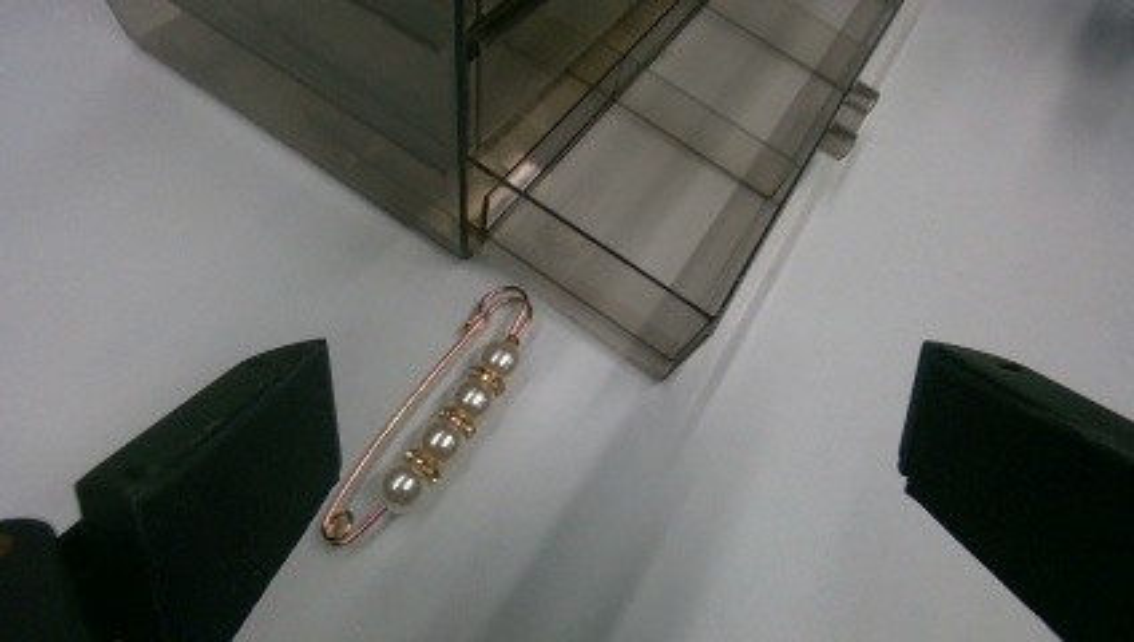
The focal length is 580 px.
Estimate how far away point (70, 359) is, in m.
0.139
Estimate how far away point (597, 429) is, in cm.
15.1
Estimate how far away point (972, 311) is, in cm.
18.9
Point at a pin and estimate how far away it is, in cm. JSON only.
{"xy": [415, 474], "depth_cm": 13.1}
